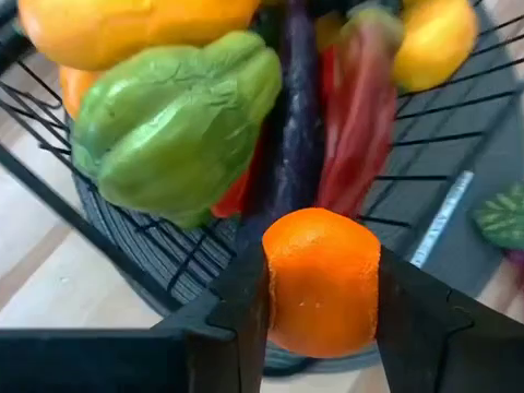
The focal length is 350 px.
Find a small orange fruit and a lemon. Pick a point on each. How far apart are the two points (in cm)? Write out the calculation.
Small orange fruit: pixel (321, 281), depth ≈ 9.2 cm
Lemon: pixel (437, 39), depth ≈ 21.0 cm
Difference across the image ≈ 14.1 cm
Depth difference = 21.0 - 9.2 = 11.8 cm
Total distance = √(difference across the image² + depth difference²) = √(14.1² + 11.8²) = 18.4 cm
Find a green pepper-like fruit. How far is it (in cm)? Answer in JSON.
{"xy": [168, 124], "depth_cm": 12.2}
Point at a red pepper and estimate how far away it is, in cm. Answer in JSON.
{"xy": [360, 109], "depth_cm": 15.6}
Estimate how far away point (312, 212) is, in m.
0.102
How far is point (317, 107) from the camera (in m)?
0.186
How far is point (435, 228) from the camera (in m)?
0.289
